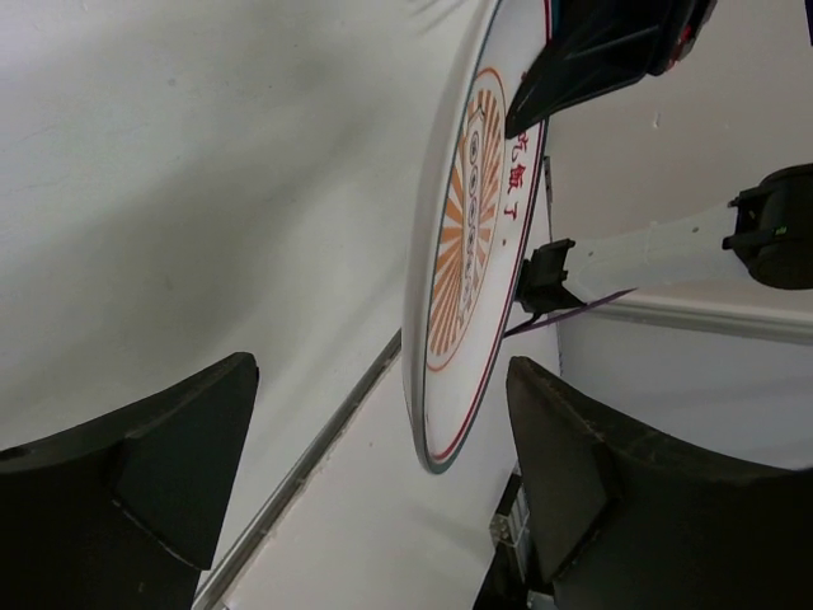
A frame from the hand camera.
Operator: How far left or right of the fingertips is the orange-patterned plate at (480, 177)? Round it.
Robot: right 0.04 m
